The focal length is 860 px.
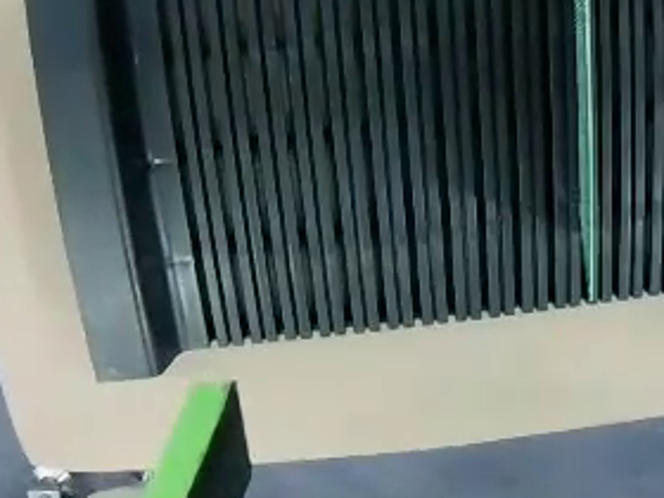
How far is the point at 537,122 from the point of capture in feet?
1.168

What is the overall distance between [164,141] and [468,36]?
135 mm

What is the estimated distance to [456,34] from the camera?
1.119 ft

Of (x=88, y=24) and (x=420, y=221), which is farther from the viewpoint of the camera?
(x=420, y=221)

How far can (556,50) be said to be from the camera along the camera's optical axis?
13.59 inches

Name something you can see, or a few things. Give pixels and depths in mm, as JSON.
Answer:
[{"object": "long black ribbed rack", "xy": [342, 150], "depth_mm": 357}]

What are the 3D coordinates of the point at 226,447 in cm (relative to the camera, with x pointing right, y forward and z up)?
(-1.7, 13.3, -3.1)

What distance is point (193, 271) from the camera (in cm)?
37.3

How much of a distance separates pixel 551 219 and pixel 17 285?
25.8 cm

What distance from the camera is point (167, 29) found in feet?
1.117

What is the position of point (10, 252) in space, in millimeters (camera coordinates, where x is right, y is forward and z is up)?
(-158, 397, -4)

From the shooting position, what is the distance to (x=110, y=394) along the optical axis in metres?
0.424

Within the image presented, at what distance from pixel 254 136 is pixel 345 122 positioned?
0.039 m

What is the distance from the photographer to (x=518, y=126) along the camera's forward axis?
14.04 inches

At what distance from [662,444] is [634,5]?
132.6cm

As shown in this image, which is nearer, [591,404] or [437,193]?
[437,193]

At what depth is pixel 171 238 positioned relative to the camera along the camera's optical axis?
368 mm

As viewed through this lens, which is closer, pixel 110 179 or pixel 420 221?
pixel 110 179
